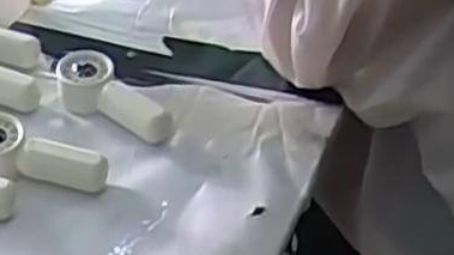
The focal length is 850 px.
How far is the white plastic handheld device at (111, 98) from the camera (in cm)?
68.7
